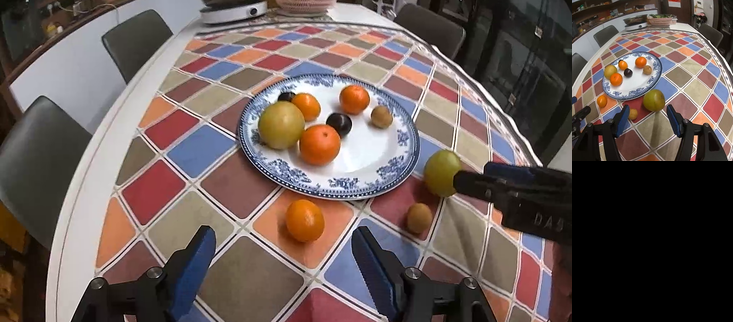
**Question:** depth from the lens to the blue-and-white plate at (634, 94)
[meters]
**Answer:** 0.191 m

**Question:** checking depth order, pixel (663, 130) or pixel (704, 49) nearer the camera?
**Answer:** Pixel (663, 130)

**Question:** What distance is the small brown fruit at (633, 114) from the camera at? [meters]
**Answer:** 0.149 m

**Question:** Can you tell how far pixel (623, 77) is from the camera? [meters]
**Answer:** 0.245 m

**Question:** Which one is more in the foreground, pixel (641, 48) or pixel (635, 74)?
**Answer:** Pixel (635, 74)

